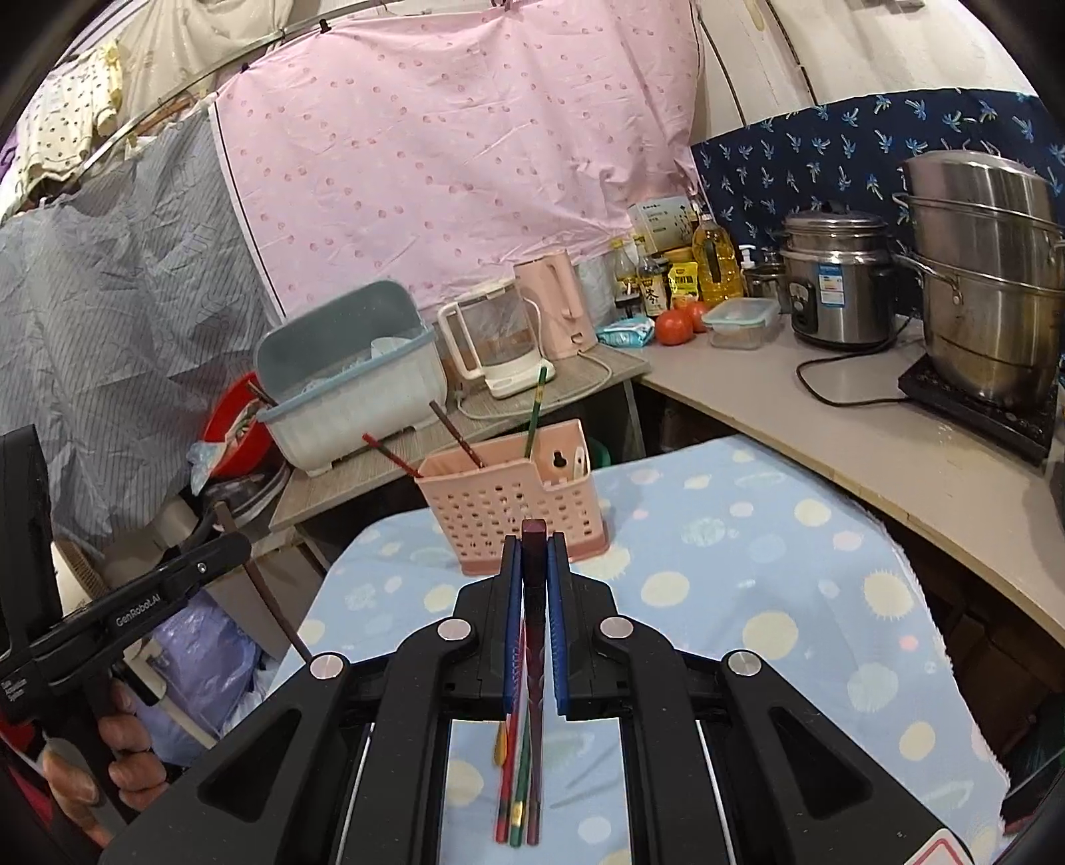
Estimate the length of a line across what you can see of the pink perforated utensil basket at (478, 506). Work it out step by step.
Physical span: about 17.9 cm
Opposite edges: (439, 521), (594, 485)
Apparent span = sqrt((594 - 439)^2 + (521 - 485)^2) = 159 px
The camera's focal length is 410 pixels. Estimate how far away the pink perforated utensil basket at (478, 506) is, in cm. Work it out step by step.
Distance from the camera = focal length * physical span / apparent span = 410 * 17.9 / 159 = 46.2 cm
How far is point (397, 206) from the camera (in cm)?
83.4
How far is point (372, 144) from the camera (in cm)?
73.9
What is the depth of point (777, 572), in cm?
34.6
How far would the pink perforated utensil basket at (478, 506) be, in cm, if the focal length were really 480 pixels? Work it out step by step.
Distance from the camera = focal length * physical span / apparent span = 480 * 17.9 / 159 = 54.0 cm
